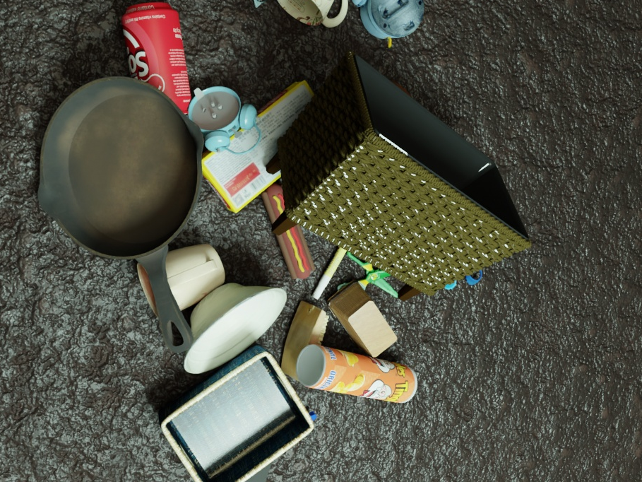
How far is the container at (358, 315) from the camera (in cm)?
102.1
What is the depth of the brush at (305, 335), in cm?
100.6
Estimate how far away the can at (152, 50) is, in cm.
86.1
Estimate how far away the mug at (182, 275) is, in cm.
89.6
